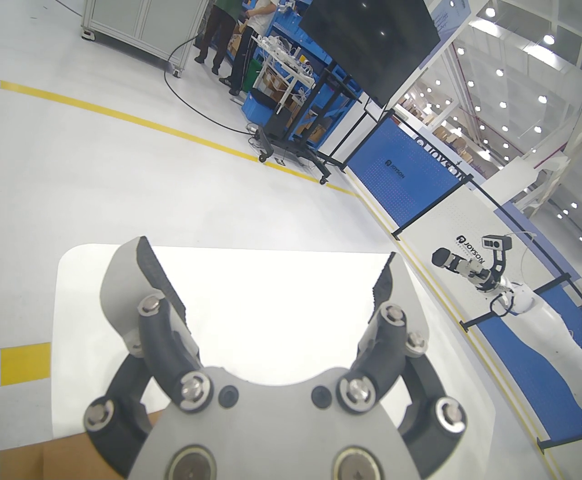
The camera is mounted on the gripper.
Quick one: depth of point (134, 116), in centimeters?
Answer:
~146.3 centimeters
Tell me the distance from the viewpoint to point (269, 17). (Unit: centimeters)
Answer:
~277.2 centimeters
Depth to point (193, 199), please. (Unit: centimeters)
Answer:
~130.8 centimeters
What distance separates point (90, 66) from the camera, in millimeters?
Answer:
~1533 millimeters
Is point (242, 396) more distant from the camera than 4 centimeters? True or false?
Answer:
true
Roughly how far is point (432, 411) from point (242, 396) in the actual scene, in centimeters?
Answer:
~5.8 centimeters
